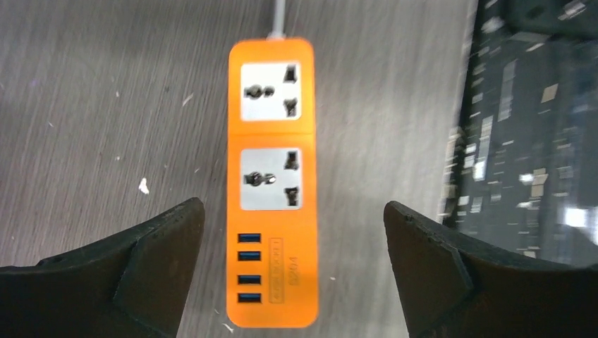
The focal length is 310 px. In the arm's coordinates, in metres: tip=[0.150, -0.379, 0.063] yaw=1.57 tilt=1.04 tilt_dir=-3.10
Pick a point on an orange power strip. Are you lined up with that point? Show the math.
Orange power strip: pixel (271, 183)
Going straight down, the gripper lands at: (296, 208)
Offset right in the picture ≈ -0.013 m
Offset up in the picture ≈ 0.014 m
Picture right, in the arm's axes = (cos(yaw), sin(yaw)) = (cos(1.57), sin(1.57)) = (0.001, 1.000)
Picture up, in the arm's axes = (-sin(yaw), cos(yaw)) = (-1.000, 0.001)
Move = offset right × picture right + offset up × picture up = -0.013 × (0.001, 1.000) + 0.014 × (-1.000, 0.001) = (-0.014, -0.013) m
Goal = tip + move = (0.150, -0.379) + (-0.014, -0.013) = (0.136, -0.392) m
Distance to move = √((-0.014)² + (-0.013)²) = 0.019 m
Lined up (within 0.02 m)? 0.019 < 0.02, so yes
